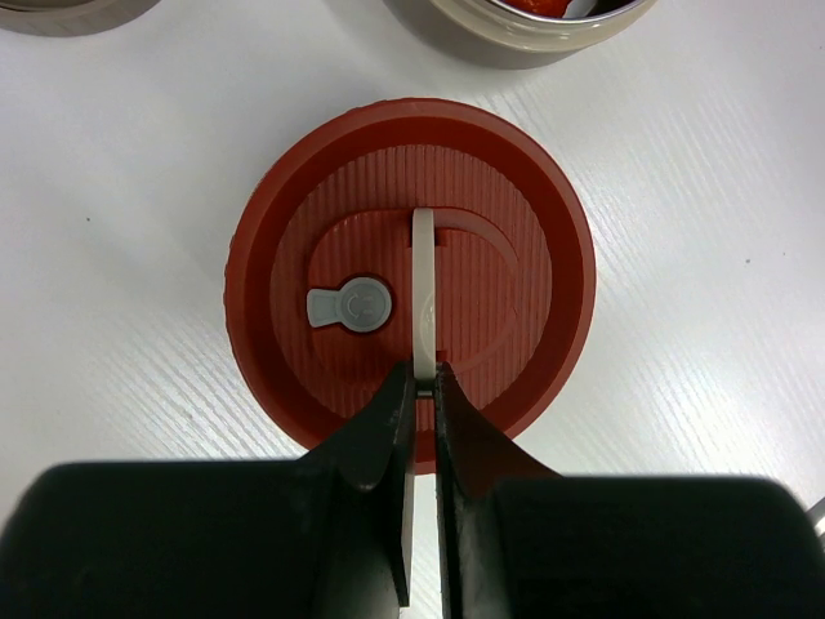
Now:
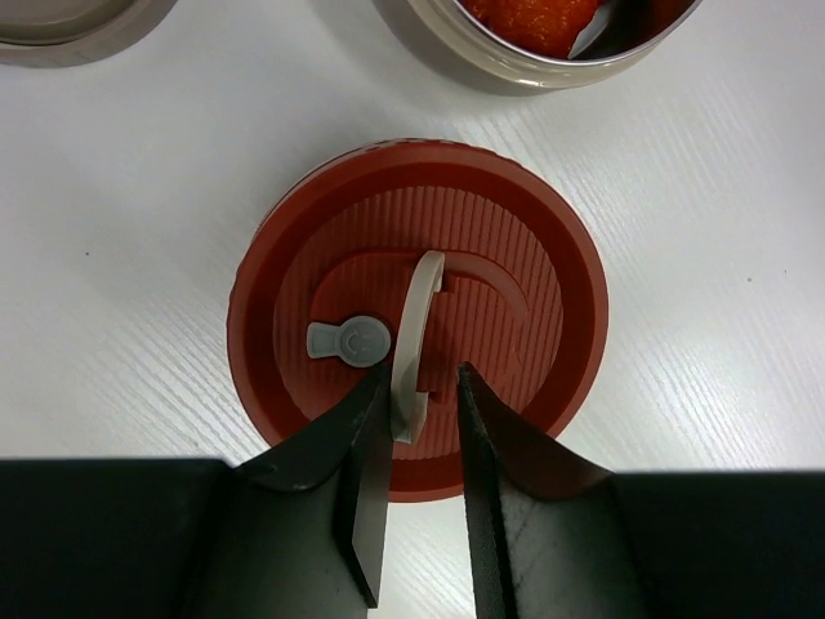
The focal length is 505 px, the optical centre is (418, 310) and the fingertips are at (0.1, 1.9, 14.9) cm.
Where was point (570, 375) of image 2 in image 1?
[564, 333]
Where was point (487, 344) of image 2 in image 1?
[485, 296]
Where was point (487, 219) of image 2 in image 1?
[475, 176]
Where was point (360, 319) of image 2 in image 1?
[358, 281]
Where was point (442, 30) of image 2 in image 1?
out of view
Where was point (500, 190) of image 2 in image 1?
[487, 145]
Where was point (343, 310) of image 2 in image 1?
[341, 273]
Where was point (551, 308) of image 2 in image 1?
[539, 259]
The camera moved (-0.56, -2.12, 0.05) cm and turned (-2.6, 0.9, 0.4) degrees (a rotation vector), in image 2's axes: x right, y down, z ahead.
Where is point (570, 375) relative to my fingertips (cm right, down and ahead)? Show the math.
In image 1: (564, 333)
Lens distortion: small
With the camera's turn undone = (564, 333) rotated by (2.6, -0.9, -0.4) degrees = (555, 309)
Shift in y = 309 - 375 = -66 px
Pixels from centre = 309 - 310 = -1 px
Depth = (focal length × move down - pixels from centre × move ahead) / shift = (505 × (-2.12) - (-1) × 0.05) / (-66) = (-1070.6 - (-0.05)) / (-66) = -1070.55 / (-66) = 16.2 cm
Right of the camera = (x - centre x) × depth / focal length = (570 - 418) × 16.2 / 505 = 4.9 cm
Down from the camera = (y - centre y) × depth / focal length = (375 - 310) × 16.2 / 505 = 2.1 cm
From the fingertips = (right, down, depth) - fingertips = (4.9, 2.1, 16.2) - (0.1, 1.9, 14.9) = (4.8, 0.2, 1.3) cm
Is that point where the fingertips would close? maybe
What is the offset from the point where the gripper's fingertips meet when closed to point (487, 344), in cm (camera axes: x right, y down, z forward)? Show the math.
In image 1: (485, 296)
Lens distortion: small
With the camera's turn undone = (485, 296) rotated by (2.6, -0.9, -0.4) degrees = (477, 273)
Shift in y = 273 - 344 = -71 px
Pixels from centre = 273 - 310 = -37 px
Depth = (focal length × move down - pixels from centre × move ahead) / shift = (505 × (-2.12) - (-37) × 0.05) / (-71) = (-1070.6 - (-1.85)) / (-71) = -1068.75 / (-71) = 15.1 cm
Right of the camera = (x - centre x) × depth / focal length = (487 - 418) × 15.1 / 505 = 2.1 cm
Down from the camera = (y - centre y) × depth / focal length = (344 - 310) × 15.1 / 505 = 1.0 cm
From the fingertips = (right, down, depth) - fingertips = (2.1, 1.0, 15.1) - (0.1, 1.9, 14.9) = (2.0, -0.9, 0.2) cm
Is that point where the fingertips would close? maybe
